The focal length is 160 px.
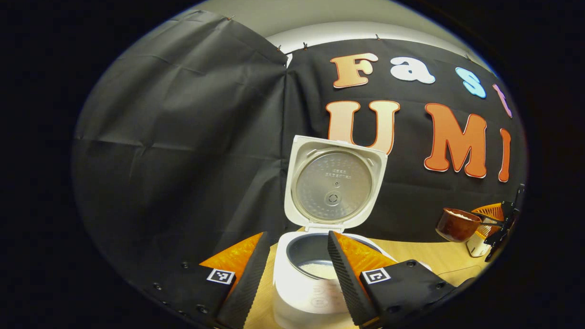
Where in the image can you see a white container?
(478, 245)

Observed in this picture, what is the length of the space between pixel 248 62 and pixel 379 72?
73.7 centimetres

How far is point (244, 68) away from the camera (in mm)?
670

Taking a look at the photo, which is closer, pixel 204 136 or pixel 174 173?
pixel 174 173

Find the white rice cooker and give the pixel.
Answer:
[302, 296]

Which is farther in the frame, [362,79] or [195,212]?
[362,79]

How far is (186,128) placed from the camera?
448mm

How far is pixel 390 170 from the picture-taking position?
0.51m

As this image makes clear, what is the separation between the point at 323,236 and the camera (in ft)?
1.01

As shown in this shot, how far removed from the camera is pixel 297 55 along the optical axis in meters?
0.99

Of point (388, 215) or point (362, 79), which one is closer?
point (388, 215)

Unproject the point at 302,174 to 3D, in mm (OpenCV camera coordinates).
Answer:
(22, 25, 335)

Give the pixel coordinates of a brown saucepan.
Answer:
(457, 225)

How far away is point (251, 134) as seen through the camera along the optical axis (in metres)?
0.72

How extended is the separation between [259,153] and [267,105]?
329 mm

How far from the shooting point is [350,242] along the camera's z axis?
11.2 centimetres

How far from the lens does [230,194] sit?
2.036 feet

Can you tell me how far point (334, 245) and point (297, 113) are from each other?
0.87 meters

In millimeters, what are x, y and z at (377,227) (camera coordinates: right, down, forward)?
(369, 311, 541)

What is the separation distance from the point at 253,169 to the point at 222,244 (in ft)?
1.43
